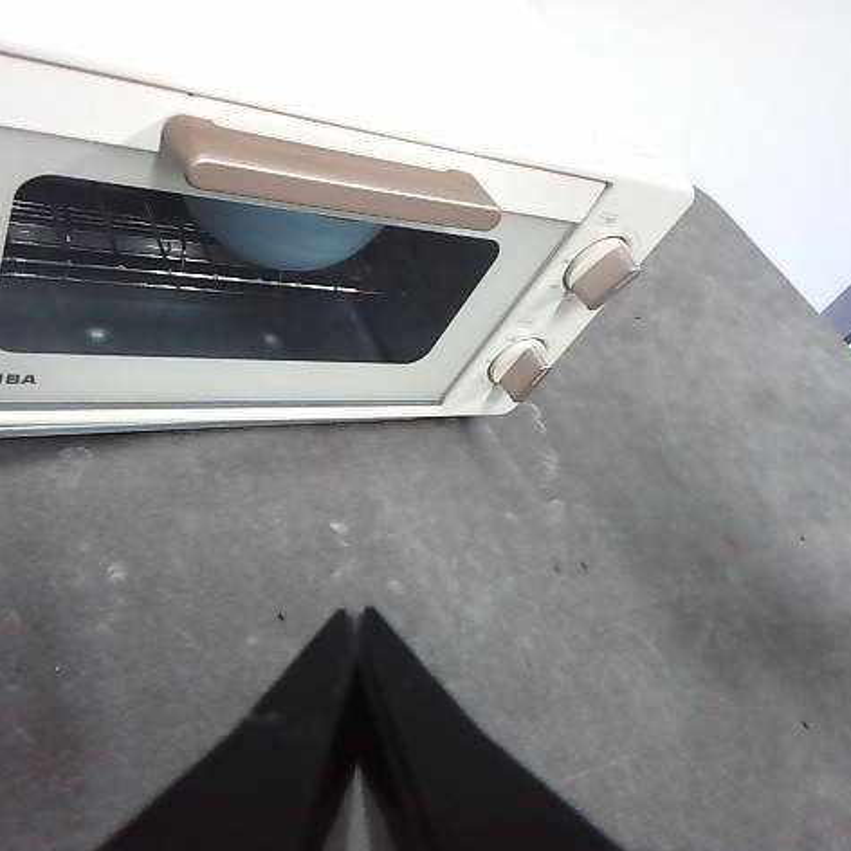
Operator: What is the projected distance from the fingertips to the blue bowl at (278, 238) along the approach direction? Reply in plain English.
Robot: Depth-wise, along the approach, the blue bowl lies in front of the fingers by 246 millimetres.
Operator: Can you see if the blue bowl is left of the fingertips? Answer yes or no.
Robot: Yes.
Operator: To center the gripper's aim on the blue bowl, which vertical direction in the camera picture? Reply in plain English.
Robot: To be aimed dead at the blue bowl, I should move in my camera view up.
